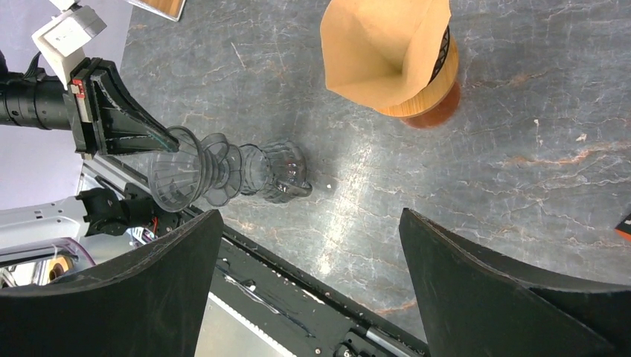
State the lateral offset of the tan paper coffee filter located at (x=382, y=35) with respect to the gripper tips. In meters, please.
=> 0.067 m right
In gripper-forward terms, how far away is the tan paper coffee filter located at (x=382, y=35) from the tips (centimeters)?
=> 21.1 cm
